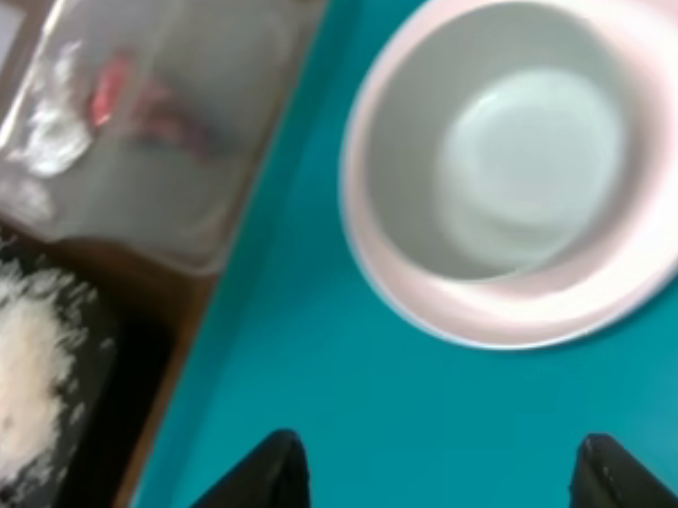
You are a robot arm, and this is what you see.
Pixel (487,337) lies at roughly 30.7 centimetres from the camera.
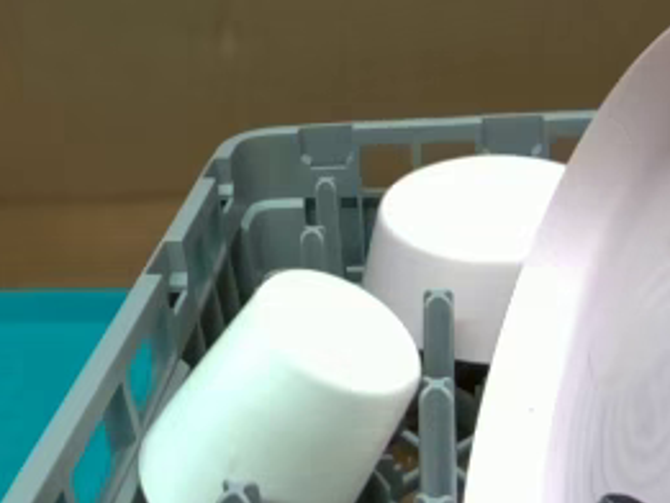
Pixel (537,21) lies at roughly 57.4 centimetres from the camera.
